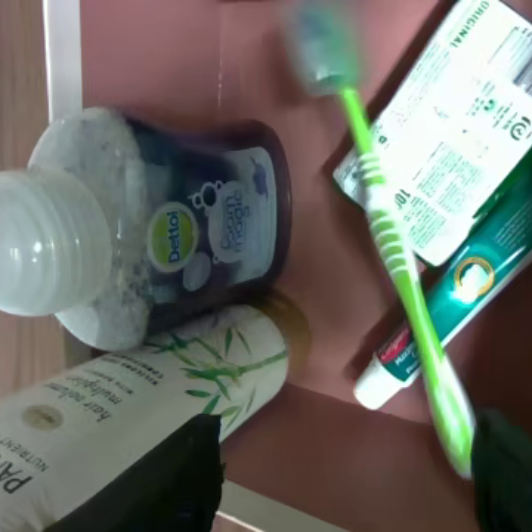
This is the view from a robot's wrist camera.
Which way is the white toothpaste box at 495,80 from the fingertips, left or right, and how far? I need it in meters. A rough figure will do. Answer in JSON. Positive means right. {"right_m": 0.05}
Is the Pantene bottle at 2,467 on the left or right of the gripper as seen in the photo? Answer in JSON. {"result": "left"}
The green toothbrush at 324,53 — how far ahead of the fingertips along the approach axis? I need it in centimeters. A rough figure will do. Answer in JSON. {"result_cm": 15}
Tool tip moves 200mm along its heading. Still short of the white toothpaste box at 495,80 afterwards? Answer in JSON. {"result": false}
